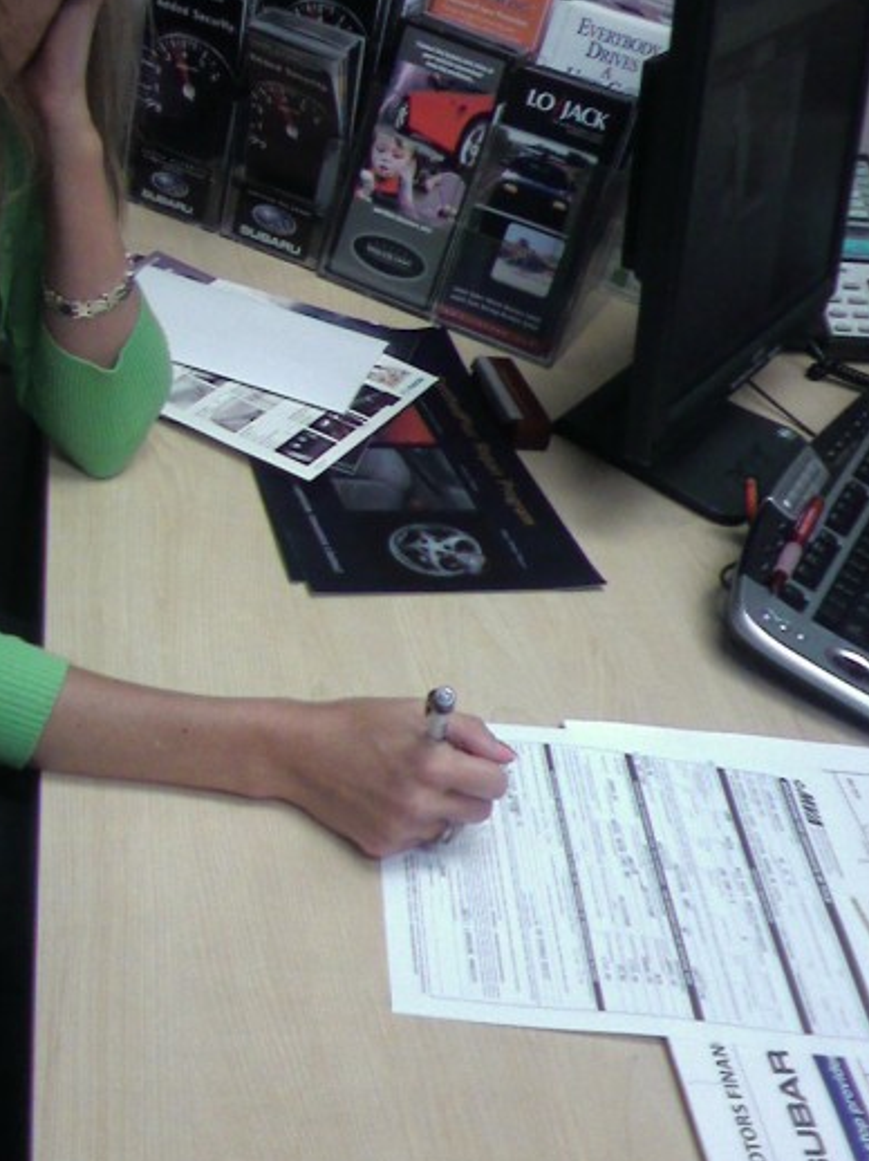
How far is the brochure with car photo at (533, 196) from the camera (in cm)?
130.0
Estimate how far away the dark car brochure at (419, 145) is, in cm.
133.5
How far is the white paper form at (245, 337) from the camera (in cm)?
126.1
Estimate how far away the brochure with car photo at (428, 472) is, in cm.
108.5
